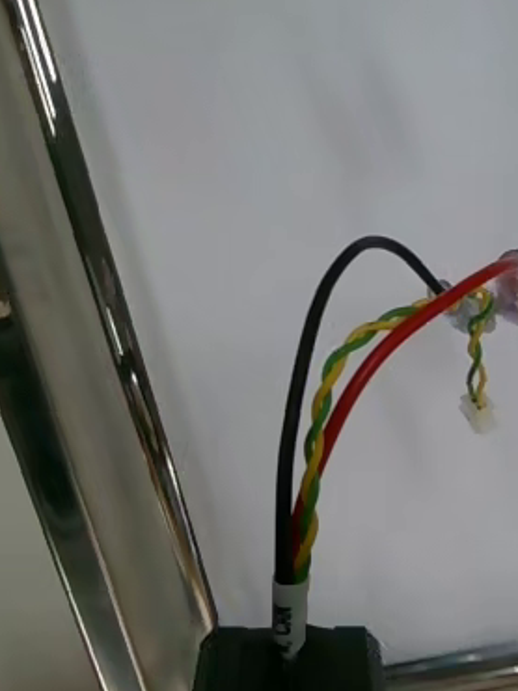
Measured from the camera, the spot at pixel (401, 43) is 165 mm away.
Measured from the camera, the spot at pixel (464, 606) is 208 mm away.
Measured from the camera, the spot at pixel (444, 176) is 173 mm away.
